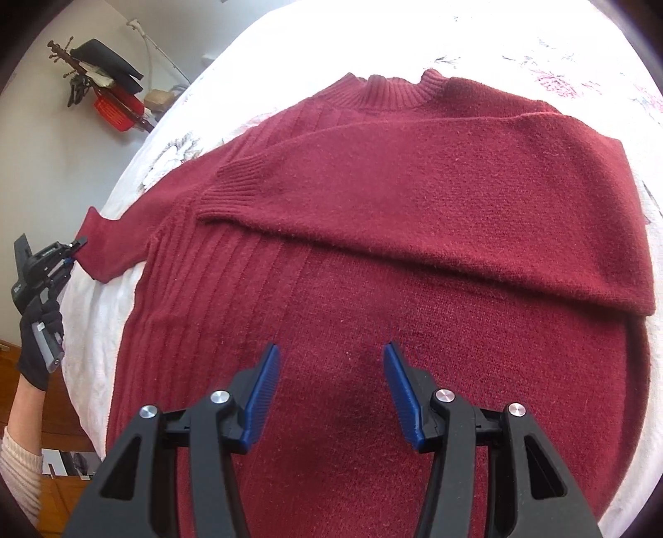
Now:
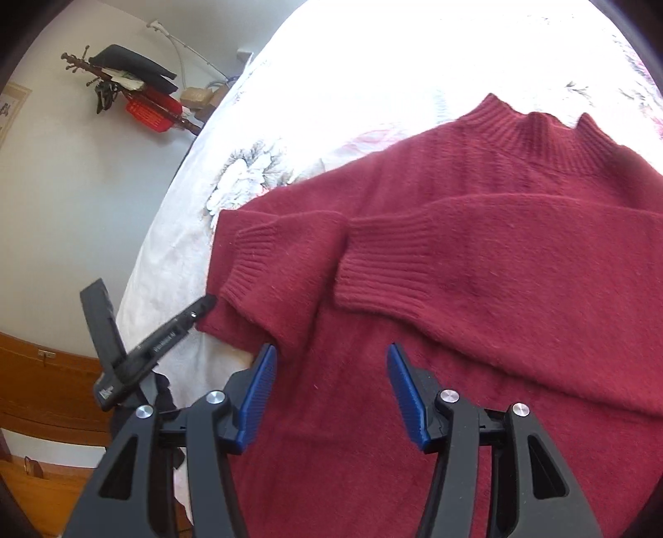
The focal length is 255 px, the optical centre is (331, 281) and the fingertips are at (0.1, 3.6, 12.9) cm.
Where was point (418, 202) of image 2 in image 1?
[264, 149]
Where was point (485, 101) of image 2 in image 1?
[341, 78]
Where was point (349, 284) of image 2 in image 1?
[206, 203]
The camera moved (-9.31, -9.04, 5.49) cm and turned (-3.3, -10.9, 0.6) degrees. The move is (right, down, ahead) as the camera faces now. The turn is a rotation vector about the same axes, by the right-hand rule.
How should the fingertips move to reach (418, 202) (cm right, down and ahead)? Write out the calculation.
Match in image 1: (264, 149)
Lens distortion: too large to triangulate
Depth by eye ≈ 17.7 cm
Right of the camera ≈ 6.5 cm
Down from the camera ≈ -5.9 cm
From the fingertips = (right, down, depth) − fingertips = (6.5, -5.9, 17.7) − (0.1, 3.6, 12.9) = (6.4, -9.5, 4.8) cm
Between the fingers? no
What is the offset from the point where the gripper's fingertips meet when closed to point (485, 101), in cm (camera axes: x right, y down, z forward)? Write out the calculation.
Match in image 1: (341, 78)
Lens distortion: too large to triangulate
Depth by eye ≈ 16.0 cm
Right of the camera ≈ 14.3 cm
Down from the camera ≈ -16.8 cm
From the fingertips = (right, down, depth) − fingertips = (14.3, -16.8, 16.0) − (0.1, 3.6, 12.9) = (14.2, -20.4, 3.1) cm
Between the fingers? no
